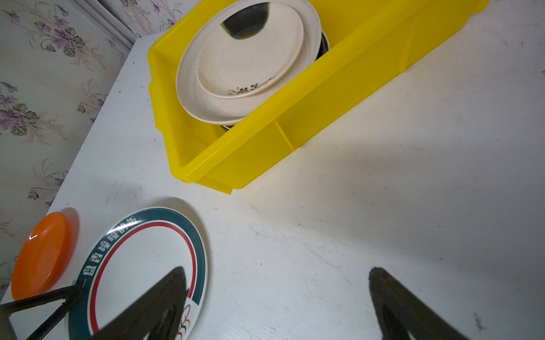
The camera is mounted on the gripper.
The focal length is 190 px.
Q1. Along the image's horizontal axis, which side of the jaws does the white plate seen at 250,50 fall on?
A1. left

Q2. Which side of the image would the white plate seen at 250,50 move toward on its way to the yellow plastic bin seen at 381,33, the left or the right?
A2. right

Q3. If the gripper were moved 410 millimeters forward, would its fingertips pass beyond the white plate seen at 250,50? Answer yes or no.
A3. yes

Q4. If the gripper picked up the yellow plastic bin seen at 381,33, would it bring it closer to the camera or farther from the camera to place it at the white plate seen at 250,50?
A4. farther

